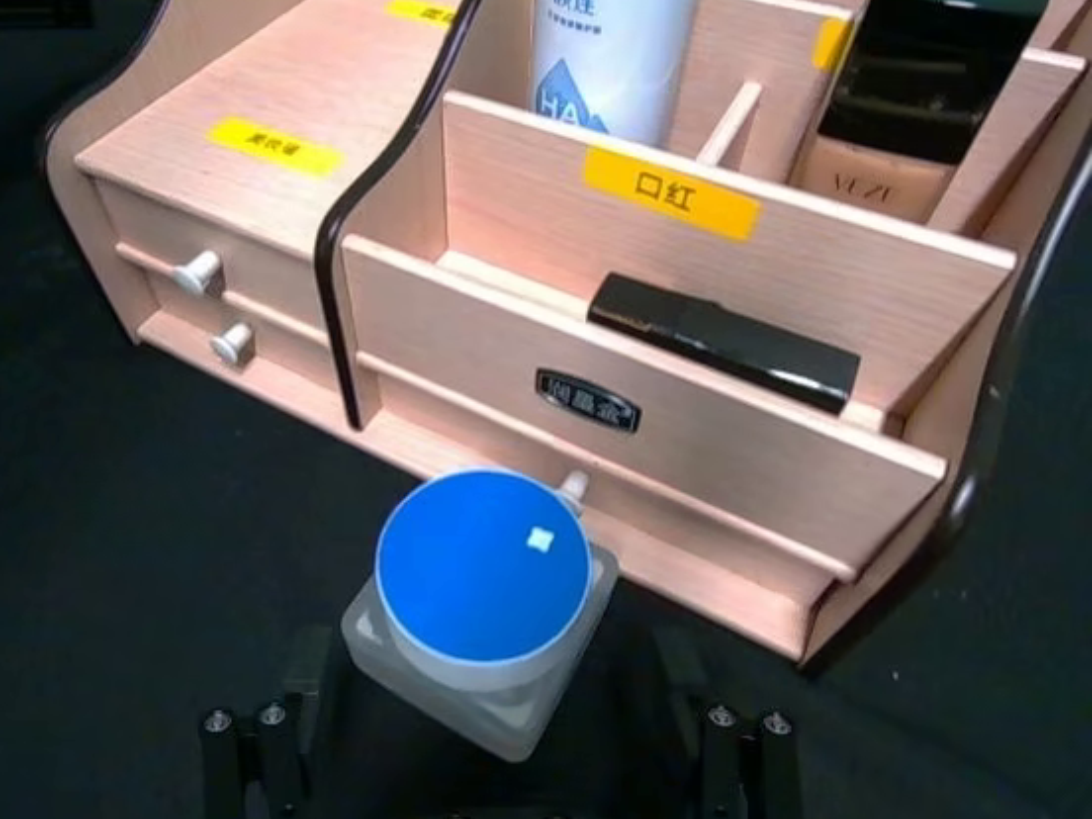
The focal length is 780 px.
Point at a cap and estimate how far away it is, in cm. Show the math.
Location: (948, 20)
Edges: (859, 24), (1005, 80)
Size in pixels = sqrt((1005 - 859)^2 + (80 - 24)^2) = 156 px
Actual size: about 3.7 cm
Distance from the camera = focal length * actual size / size in pixels = 780 * 3.7 / 156 = 18.5 cm
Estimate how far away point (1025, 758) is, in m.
0.212
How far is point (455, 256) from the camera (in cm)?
27.8
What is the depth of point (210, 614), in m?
0.245
